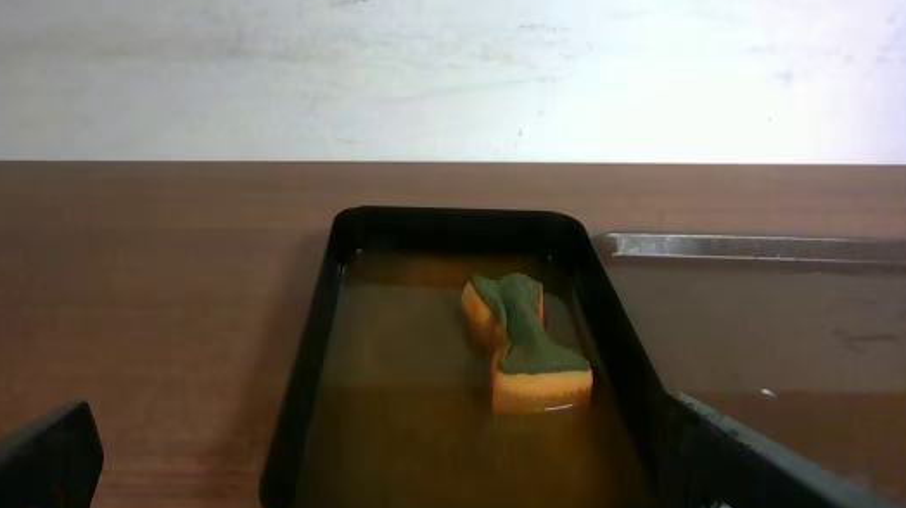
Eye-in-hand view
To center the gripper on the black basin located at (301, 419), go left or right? left
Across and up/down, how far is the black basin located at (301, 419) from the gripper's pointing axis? left: 4 centimeters / down: 15 centimeters
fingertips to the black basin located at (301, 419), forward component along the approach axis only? 15 centimeters
